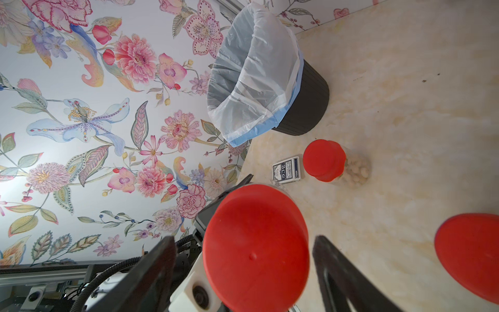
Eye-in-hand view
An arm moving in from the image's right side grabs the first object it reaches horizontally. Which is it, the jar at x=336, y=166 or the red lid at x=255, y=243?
The jar
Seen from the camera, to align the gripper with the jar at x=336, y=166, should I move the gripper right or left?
Right
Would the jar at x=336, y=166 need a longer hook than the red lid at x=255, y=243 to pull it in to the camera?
Yes
